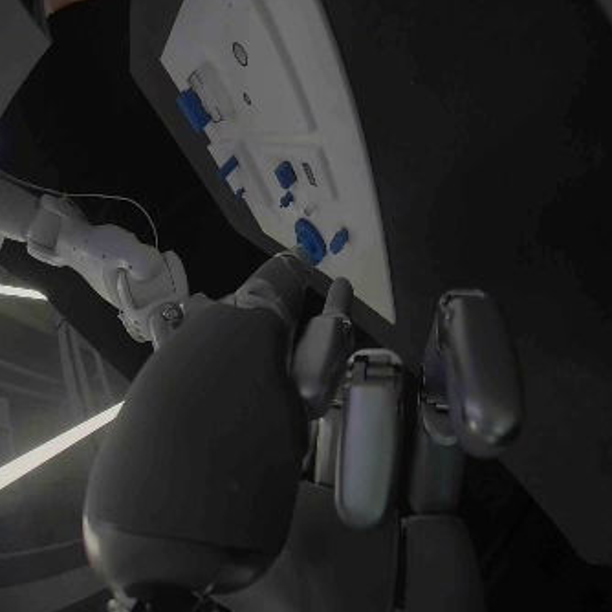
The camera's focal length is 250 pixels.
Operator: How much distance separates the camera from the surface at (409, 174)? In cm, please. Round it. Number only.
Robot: 18
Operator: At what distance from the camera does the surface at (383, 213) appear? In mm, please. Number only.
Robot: 234
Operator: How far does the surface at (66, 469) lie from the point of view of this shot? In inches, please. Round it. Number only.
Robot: 61
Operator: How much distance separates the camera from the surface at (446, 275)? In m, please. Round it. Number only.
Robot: 0.21
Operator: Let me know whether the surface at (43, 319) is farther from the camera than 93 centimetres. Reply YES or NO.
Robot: YES.
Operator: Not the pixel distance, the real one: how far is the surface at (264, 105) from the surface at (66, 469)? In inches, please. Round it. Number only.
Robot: 123
